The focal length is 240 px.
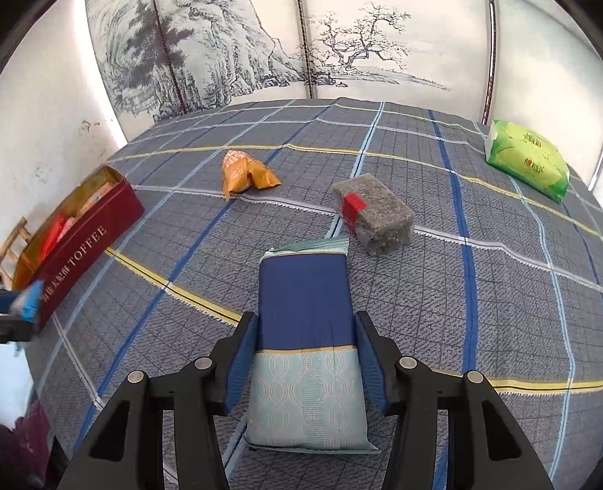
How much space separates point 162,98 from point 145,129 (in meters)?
0.218

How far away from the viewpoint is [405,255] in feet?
0.508

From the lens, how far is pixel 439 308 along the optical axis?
0.405 feet

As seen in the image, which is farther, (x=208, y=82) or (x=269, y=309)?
(x=208, y=82)

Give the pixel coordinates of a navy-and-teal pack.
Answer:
[306,303]

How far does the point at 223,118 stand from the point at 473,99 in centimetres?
62.5

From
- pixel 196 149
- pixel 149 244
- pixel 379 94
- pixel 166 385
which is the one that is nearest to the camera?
pixel 166 385

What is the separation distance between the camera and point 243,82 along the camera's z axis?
24.27 inches

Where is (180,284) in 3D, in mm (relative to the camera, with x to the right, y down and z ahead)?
(-91, 29, 160)

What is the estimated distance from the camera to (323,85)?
0.569m

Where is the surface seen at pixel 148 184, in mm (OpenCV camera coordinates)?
(-228, -93, 295)

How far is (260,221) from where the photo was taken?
19.6cm

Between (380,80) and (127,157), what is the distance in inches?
26.60

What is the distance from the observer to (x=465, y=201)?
0.187 meters

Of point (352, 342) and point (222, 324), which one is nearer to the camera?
point (352, 342)

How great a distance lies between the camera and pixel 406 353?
4.31 inches

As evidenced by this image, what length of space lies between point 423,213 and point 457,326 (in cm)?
10.3

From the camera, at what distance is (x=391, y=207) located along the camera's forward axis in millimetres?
152
